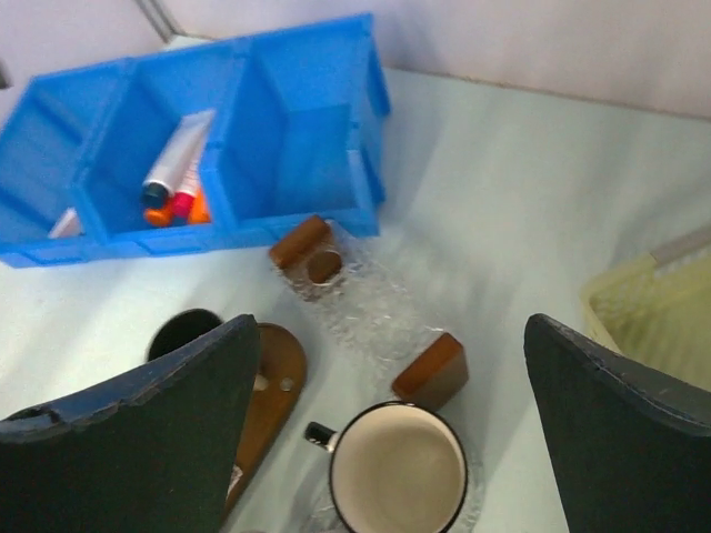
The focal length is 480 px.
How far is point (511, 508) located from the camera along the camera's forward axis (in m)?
0.344

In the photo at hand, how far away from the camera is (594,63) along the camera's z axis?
507 mm

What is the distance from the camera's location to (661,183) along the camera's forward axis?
0.434 meters

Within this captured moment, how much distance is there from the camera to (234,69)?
53.8cm

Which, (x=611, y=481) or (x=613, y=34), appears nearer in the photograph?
(x=611, y=481)

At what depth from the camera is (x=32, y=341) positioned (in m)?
0.573

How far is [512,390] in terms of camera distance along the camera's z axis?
384 millimetres

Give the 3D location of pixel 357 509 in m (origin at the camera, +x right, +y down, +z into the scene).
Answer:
(0.001, 0.152, 0.298)

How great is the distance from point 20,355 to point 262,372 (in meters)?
0.325

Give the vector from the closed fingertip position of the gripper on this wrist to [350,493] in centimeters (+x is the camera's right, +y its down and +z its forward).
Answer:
(-1.4, 12.7, 15.5)

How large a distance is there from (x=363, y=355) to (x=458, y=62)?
1.301 ft

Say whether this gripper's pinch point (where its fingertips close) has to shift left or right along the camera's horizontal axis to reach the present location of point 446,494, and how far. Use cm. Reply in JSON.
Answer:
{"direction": "right", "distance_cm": 4.8}

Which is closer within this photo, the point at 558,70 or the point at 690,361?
the point at 690,361

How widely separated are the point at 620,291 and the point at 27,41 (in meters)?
0.822

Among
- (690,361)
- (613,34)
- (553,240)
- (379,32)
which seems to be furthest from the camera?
(379,32)

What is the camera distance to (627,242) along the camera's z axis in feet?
1.365

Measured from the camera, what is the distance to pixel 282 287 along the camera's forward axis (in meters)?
0.505

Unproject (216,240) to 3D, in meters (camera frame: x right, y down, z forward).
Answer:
(-0.149, -0.028, 0.528)

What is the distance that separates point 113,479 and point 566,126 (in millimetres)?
533

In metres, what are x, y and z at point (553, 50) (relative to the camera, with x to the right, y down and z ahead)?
(0.223, -0.243, 0.520)

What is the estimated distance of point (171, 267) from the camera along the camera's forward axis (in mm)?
563

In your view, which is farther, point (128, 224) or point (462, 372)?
point (128, 224)

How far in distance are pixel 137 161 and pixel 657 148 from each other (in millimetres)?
580

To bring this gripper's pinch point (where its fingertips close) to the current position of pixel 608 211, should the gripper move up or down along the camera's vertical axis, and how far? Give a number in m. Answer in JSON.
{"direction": "up", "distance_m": 0.070}

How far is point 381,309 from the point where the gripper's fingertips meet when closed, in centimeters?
30.6

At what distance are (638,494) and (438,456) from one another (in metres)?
0.260

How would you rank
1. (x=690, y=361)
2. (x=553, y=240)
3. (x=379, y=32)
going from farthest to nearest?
(x=379, y=32)
(x=553, y=240)
(x=690, y=361)
